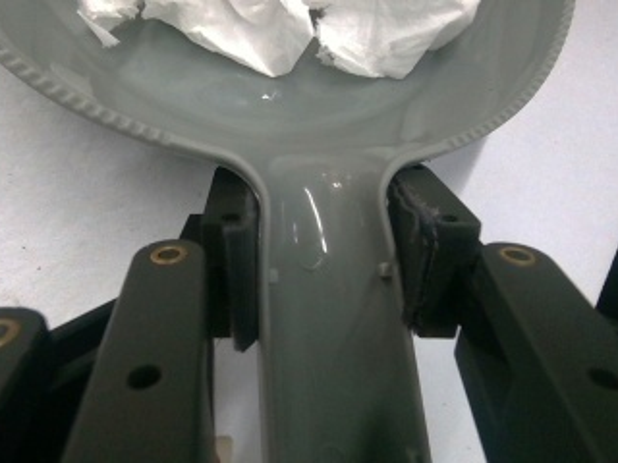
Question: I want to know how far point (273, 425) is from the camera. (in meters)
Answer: Roughly 0.08m from the viewpoint.

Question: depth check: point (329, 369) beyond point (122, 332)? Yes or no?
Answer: Yes.

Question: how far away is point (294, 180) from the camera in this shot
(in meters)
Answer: 0.10m from the camera.

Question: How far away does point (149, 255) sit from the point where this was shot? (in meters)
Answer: It's 0.07m away.

